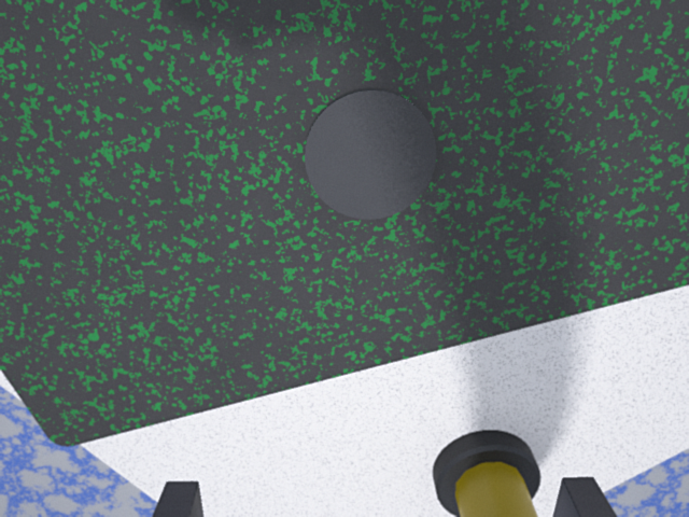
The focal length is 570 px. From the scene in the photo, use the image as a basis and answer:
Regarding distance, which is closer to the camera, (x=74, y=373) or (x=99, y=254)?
(x=99, y=254)

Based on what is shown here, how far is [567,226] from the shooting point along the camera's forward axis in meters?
0.403

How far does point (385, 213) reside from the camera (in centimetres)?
39.0

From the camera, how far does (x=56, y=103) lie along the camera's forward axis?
355 mm

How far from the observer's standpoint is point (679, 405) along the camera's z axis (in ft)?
1.573

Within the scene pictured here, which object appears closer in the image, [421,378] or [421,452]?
[421,378]

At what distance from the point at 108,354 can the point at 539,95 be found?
1.179 feet

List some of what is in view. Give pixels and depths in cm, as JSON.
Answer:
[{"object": "coaster", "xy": [370, 154], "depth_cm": 37.2}]

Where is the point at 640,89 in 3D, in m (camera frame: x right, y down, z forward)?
(0.188, -0.107, 0.364)

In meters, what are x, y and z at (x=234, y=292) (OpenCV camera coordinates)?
(-0.080, 0.025, 0.417)

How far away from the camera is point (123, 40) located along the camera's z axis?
34.0cm

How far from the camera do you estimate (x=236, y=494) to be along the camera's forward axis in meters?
0.507

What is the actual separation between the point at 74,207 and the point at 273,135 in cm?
14.4

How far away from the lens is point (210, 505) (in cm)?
51.2

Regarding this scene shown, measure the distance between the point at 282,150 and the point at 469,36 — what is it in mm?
135

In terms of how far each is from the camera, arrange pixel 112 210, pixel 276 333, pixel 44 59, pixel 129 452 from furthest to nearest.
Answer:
pixel 129 452 → pixel 276 333 → pixel 112 210 → pixel 44 59

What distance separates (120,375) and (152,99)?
0.712 feet

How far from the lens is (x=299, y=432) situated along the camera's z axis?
1.569 feet
